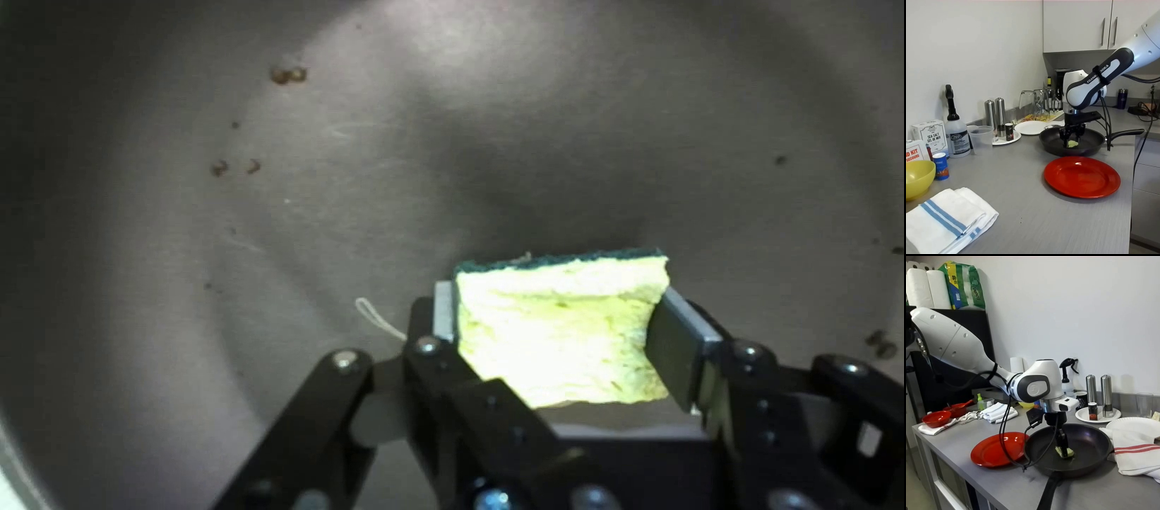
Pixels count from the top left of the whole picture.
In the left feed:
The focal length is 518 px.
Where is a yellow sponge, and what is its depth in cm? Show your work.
Location: (565, 327)
Edges: (560, 255), (566, 404)
Apparent size = sqrt((566 - 560)^2 + (404 - 255)^2) = 149 px
Physical size: about 4.6 cm
Depth = focal length * physical size / apparent size = 518 * 4.6 / 149 = 16.0 cm
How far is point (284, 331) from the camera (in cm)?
18.8
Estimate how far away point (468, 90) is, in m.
0.150
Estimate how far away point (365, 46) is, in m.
0.147
